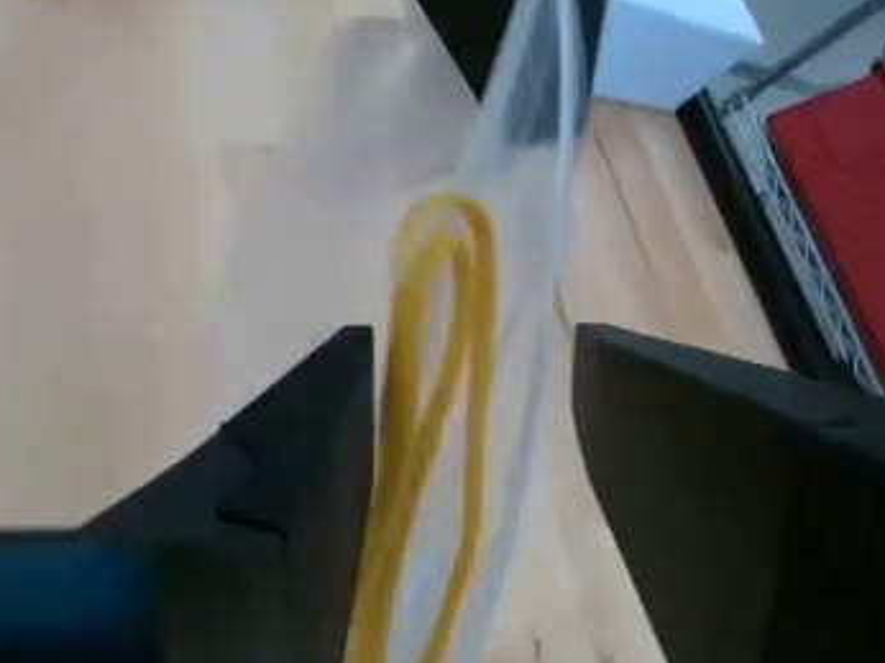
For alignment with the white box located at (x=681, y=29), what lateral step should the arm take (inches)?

My estimate is 6.2 inches right.

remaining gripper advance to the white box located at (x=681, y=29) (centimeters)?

39.5 centimeters.

